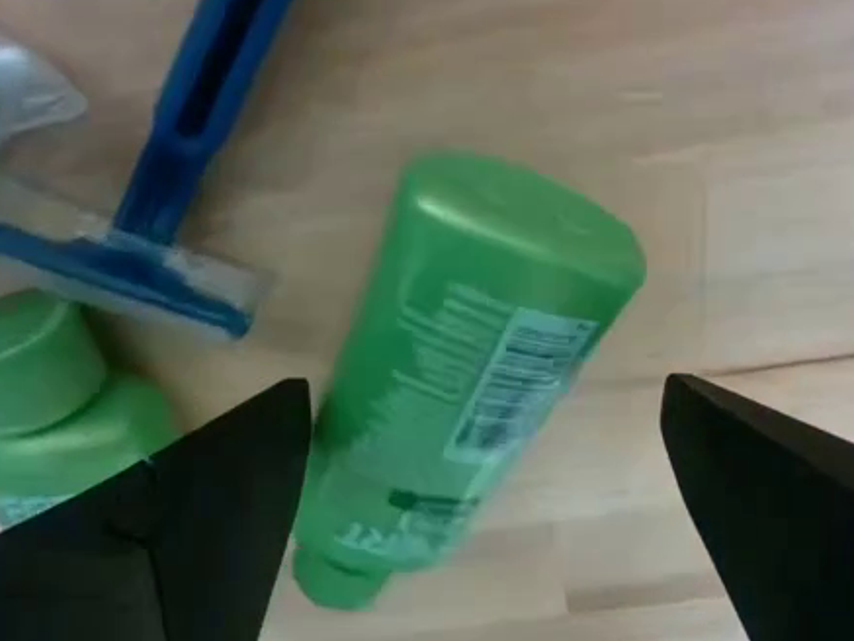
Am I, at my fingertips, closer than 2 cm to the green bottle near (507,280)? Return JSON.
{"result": false}
